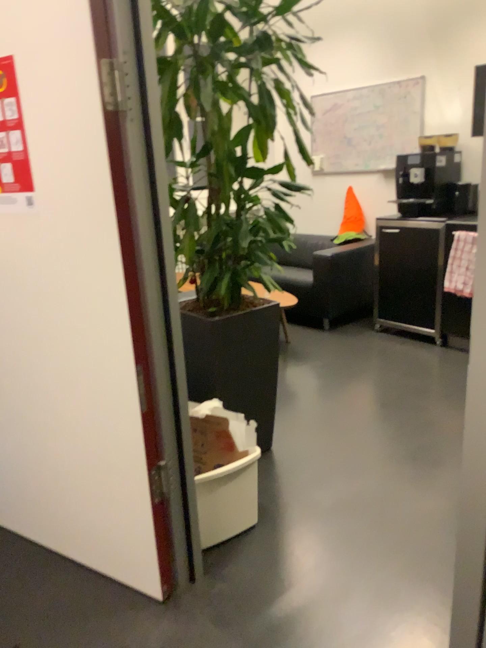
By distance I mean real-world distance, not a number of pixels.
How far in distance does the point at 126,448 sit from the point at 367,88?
398 centimetres

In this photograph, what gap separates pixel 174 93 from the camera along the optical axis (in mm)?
2117

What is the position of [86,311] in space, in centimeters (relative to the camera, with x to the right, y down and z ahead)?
(-45, -2, 155)

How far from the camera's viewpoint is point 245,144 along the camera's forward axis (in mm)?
2375

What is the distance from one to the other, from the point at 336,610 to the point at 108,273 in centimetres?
123

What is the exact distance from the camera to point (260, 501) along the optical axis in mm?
2195

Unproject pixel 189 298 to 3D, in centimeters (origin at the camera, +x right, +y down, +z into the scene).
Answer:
(-22, -8, 226)

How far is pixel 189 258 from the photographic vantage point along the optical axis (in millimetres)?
2189

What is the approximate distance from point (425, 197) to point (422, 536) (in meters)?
2.69

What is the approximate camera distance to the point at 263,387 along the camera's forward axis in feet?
8.15

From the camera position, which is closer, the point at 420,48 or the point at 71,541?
the point at 71,541

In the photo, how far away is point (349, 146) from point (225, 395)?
3212mm

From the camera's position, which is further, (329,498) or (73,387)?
(329,498)

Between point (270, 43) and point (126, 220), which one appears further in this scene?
point (270, 43)

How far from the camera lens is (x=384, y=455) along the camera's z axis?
2.50 meters

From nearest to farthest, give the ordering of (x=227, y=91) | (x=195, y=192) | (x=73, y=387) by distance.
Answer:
(x=73, y=387) < (x=227, y=91) < (x=195, y=192)

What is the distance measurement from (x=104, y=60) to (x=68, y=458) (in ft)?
4.07

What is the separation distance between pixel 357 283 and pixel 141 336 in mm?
3227

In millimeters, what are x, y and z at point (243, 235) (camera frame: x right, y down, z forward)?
(4, -333, 2178)

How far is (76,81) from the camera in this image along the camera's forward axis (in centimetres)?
134

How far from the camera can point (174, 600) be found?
5.68 feet

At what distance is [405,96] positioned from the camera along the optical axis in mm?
4277

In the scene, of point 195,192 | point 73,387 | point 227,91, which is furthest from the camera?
point 195,192
